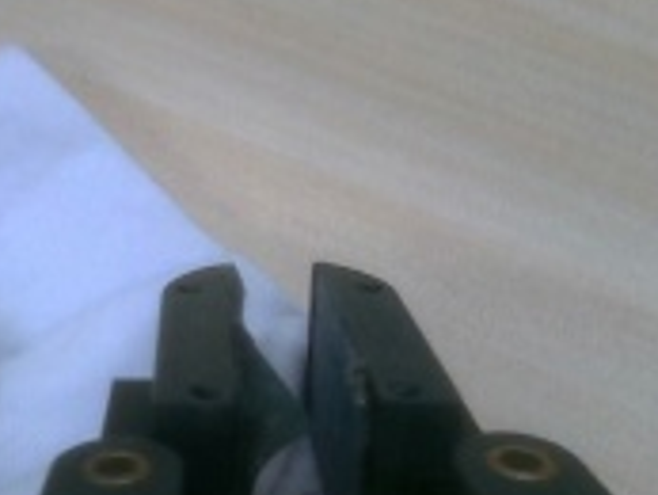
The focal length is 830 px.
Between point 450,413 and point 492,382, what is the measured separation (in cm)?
6.3

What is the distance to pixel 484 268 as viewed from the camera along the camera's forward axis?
14.2 cm

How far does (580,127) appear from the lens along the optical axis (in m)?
0.148

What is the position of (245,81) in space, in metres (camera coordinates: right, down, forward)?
(-0.016, -0.032, 0.159)

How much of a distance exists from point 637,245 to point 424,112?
42 mm

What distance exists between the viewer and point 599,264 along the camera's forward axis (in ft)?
0.460

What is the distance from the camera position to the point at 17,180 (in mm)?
127

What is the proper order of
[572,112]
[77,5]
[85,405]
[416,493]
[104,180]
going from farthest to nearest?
[77,5], [572,112], [104,180], [85,405], [416,493]

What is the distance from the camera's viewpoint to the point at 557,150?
0.483 ft

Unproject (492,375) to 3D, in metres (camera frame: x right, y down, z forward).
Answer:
(0.025, 0.020, 0.136)

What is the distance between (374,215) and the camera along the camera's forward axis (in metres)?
0.147

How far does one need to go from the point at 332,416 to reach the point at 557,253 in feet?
0.223

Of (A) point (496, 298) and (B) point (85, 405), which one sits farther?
(A) point (496, 298)

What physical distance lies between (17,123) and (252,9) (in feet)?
0.183

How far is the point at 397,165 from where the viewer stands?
0.150m

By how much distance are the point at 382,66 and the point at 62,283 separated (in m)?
0.073

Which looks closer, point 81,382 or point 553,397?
point 81,382

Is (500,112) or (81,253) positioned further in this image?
(500,112)

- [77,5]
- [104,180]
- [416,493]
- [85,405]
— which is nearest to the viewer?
[416,493]

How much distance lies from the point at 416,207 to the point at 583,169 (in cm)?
2.8

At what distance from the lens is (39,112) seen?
0.434 ft

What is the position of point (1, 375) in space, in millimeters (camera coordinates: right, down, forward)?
(-45, 18, 109)

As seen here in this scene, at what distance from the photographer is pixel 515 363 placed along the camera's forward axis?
0.448 feet
